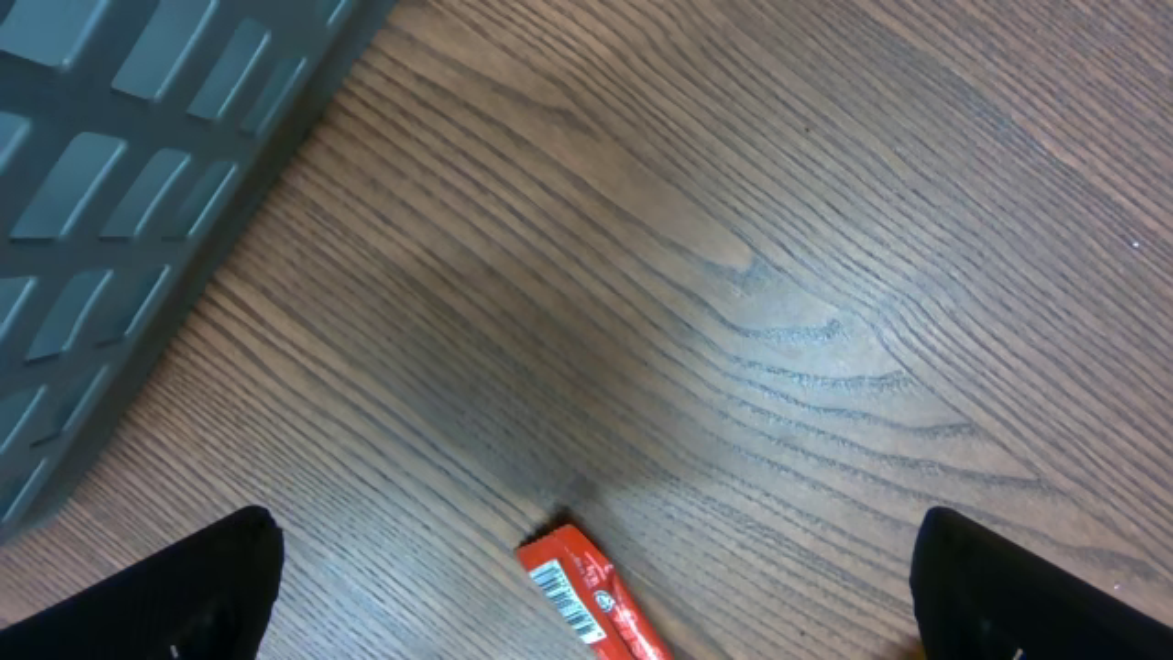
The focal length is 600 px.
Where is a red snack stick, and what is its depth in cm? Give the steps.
Pixel: (587, 596)
Opposite edges: (568, 625), (620, 582)
Span in pixels = √((620 - 568)² + (625 - 582)²) = 67 px
True span ≈ 2.5 cm
Depth = focal length · true span / span in pixels = 600 · 2.5 / 67 = 22.4 cm
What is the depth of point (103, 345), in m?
0.17
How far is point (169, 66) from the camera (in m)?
0.12
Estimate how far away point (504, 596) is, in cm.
23.0
